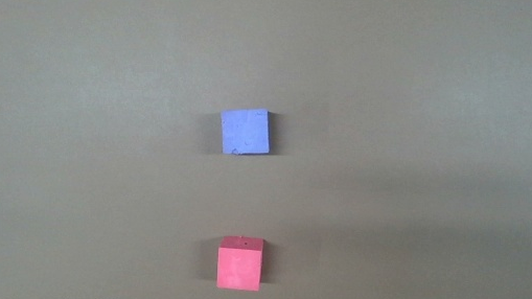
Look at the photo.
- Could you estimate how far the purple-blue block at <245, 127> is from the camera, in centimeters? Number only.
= 54.3
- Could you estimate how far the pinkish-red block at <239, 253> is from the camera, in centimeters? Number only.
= 56.2
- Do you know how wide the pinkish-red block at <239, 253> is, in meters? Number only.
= 0.058
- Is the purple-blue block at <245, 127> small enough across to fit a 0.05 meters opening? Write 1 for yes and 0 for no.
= 0
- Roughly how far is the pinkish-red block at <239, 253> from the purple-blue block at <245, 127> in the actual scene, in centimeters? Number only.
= 17.4
